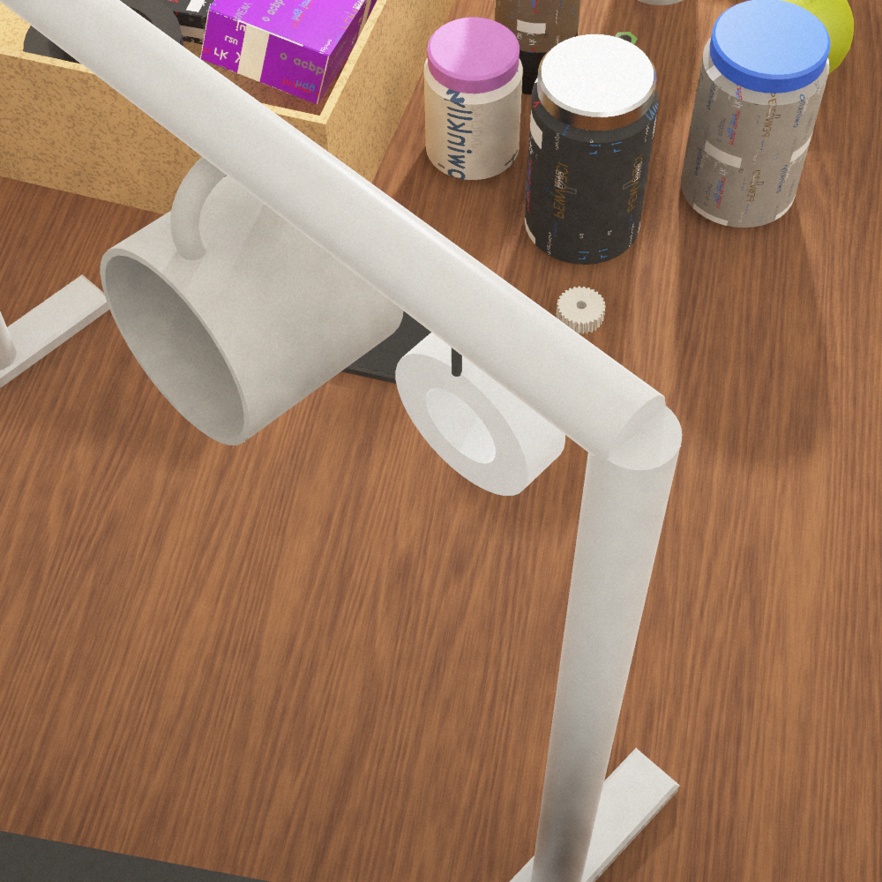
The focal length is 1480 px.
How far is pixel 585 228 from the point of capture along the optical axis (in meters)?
0.949

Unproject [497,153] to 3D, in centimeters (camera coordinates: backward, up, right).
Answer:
(-100.6, 19.6, 3.9)

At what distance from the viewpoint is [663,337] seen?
95.1cm

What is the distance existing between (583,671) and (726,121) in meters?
0.509

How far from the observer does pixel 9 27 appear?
1.117m

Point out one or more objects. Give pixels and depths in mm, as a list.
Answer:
- jar [589, 148]: 889 mm

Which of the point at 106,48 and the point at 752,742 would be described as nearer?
the point at 106,48

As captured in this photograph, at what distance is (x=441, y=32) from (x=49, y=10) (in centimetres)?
50.2

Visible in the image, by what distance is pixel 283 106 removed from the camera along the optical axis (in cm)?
106.7

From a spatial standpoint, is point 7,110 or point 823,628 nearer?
point 823,628

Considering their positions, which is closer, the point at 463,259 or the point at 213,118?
the point at 463,259

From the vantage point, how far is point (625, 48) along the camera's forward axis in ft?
2.957

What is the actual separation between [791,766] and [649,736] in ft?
0.251

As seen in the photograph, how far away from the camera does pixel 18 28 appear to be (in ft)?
3.661

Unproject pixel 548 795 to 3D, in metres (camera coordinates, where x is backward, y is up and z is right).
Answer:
(-0.638, -0.153, 0.046)

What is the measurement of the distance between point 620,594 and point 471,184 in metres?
0.603

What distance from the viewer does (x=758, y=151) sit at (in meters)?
0.935

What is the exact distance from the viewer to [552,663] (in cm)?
82.5
